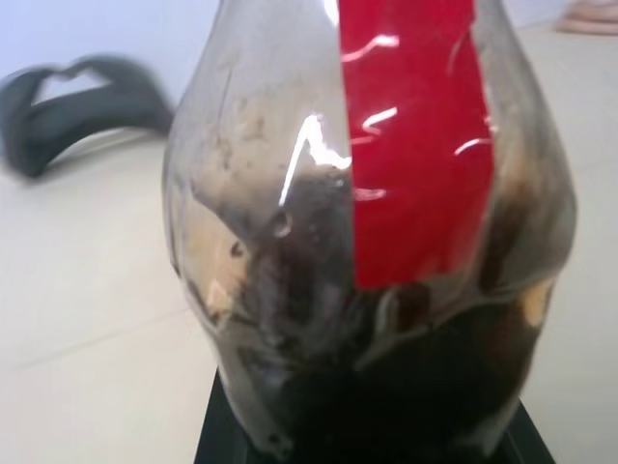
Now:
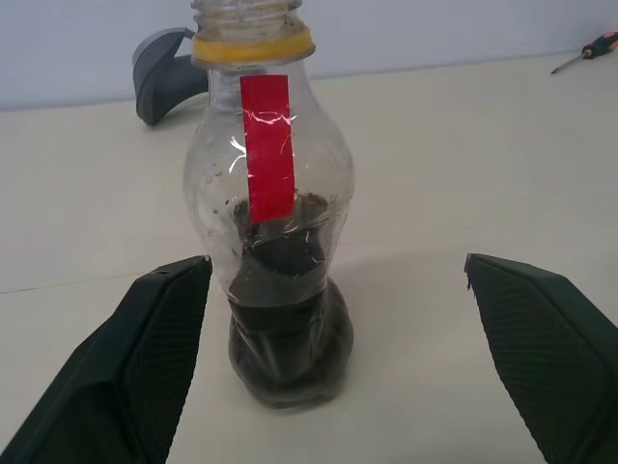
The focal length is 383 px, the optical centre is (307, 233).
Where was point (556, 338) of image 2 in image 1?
on the gripper
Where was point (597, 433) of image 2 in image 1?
on the gripper
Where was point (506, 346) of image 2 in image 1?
on the gripper
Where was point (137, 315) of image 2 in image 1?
on the gripper
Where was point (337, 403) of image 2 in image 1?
out of view
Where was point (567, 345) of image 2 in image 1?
on the gripper
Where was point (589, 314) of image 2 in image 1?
on the gripper
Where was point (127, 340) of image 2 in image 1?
on the gripper
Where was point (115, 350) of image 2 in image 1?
on the gripper
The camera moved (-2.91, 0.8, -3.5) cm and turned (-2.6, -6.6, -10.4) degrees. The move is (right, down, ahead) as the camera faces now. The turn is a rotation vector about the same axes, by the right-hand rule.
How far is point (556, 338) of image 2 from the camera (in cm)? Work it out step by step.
Match in image 1: it moves with the camera, so can't triangulate
Depth by eye ≈ 6.7 cm
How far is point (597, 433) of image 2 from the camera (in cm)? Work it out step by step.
Match in image 1: it moves with the camera, so can't triangulate
Depth by eye ≈ 6.0 cm
